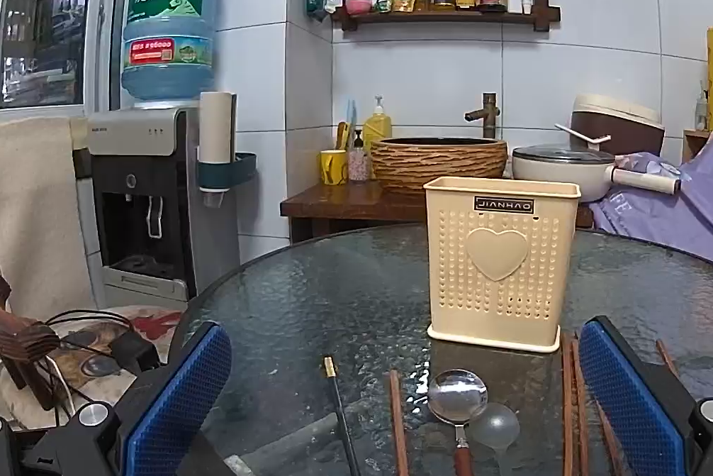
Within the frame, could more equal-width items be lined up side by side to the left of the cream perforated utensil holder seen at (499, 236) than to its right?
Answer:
Yes
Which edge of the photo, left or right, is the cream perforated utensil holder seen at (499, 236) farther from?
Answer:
Left
